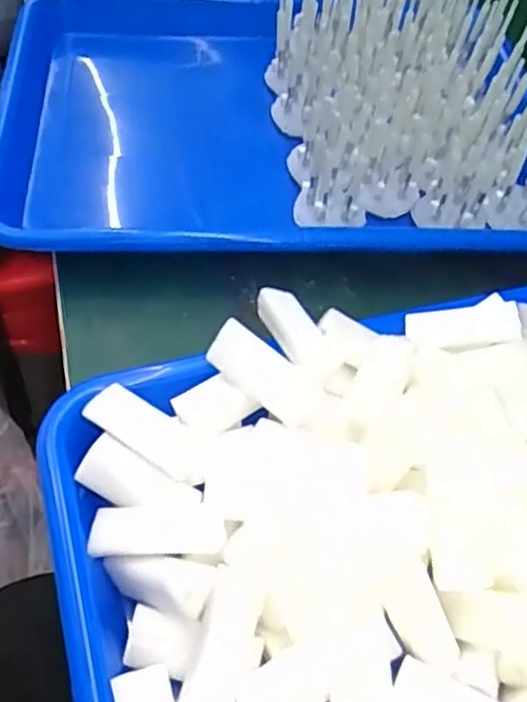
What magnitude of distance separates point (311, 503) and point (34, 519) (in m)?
0.492

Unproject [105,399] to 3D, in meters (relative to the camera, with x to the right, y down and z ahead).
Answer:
(-0.062, 0.019, 0.274)

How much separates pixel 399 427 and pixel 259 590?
7.7cm

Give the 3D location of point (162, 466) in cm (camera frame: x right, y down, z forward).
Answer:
(-3.9, 4.4, 27.0)

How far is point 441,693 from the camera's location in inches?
9.27

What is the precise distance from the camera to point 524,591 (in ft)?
0.785

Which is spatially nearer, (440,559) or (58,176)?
(440,559)

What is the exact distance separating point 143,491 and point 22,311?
0.526 m

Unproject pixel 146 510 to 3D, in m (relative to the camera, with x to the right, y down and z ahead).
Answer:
(-0.043, 0.058, 0.258)

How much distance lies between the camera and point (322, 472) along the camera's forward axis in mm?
262

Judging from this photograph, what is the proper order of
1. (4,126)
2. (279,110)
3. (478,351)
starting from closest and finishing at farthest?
(478,351) < (4,126) < (279,110)

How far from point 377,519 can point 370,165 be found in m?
0.218

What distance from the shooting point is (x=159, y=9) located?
18.99 inches

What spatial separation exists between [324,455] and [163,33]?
0.364 m

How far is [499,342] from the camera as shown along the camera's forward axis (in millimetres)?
294

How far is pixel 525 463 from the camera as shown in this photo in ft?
0.840

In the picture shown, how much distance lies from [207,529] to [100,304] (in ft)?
0.489

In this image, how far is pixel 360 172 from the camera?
0.400 meters

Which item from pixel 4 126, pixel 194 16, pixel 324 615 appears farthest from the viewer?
pixel 194 16

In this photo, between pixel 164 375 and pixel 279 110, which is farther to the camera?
pixel 279 110

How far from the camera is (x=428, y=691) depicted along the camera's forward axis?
9.31 inches

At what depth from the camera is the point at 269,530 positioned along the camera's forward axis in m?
0.257

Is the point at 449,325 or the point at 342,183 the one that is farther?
the point at 342,183
